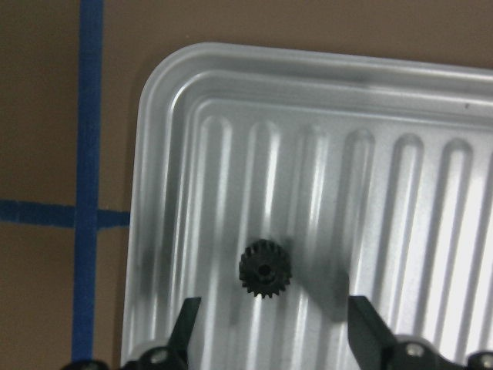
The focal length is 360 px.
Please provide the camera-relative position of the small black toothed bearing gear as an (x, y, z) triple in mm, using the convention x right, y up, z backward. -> 7, -32, -145
